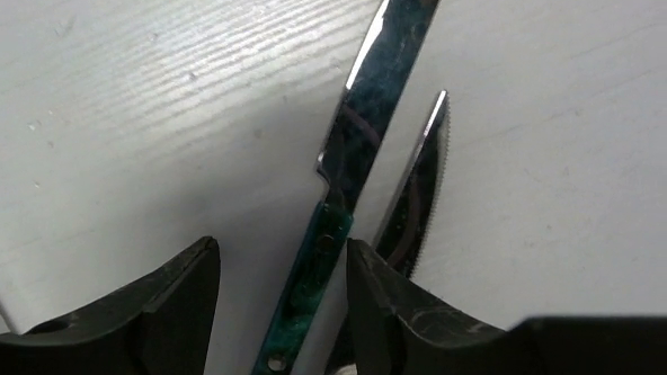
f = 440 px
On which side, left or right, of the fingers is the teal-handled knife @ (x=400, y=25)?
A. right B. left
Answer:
A
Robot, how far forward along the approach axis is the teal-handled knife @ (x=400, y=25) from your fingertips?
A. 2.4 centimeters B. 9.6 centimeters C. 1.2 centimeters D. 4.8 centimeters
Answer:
D
